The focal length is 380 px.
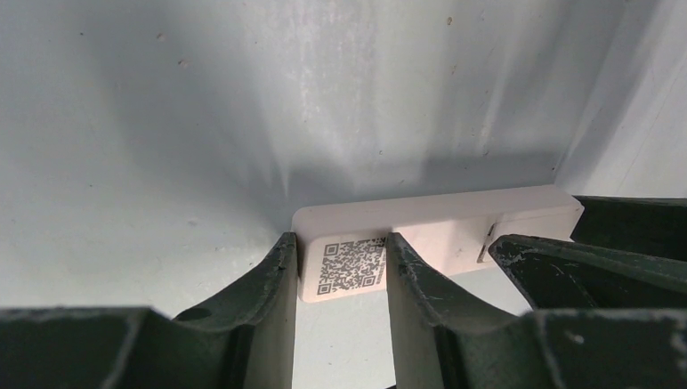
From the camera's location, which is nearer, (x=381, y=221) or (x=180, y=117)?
(x=180, y=117)

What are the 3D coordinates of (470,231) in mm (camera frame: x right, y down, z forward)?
(56, 16, 167)

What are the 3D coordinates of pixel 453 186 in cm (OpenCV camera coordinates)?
(5.1, -0.4, 17.6)

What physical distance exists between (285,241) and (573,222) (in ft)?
0.51

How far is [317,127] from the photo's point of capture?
0.13 metres

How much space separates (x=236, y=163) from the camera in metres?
0.13

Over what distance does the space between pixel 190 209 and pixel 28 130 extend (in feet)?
0.16

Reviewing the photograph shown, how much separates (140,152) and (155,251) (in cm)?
3.8

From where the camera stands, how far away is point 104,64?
98 millimetres

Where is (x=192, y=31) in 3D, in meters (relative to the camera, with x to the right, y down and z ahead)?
(-0.040, -0.043, 0.102)

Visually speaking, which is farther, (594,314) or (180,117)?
(180,117)

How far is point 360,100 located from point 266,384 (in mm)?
92

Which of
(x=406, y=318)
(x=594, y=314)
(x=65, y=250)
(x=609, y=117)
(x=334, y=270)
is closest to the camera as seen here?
(x=594, y=314)

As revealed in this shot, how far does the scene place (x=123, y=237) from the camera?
0.13 metres

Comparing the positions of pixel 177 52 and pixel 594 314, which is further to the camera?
pixel 177 52

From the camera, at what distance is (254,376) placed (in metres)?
0.07

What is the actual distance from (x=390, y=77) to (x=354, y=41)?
0.02 m

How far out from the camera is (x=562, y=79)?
166mm

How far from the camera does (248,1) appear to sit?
0.10 m

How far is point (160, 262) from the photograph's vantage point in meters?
0.14

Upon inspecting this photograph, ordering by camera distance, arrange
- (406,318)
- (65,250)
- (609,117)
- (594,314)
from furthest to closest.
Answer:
(609,117)
(65,250)
(406,318)
(594,314)

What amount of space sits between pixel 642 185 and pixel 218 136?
0.895 ft

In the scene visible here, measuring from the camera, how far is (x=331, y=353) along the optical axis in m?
0.21
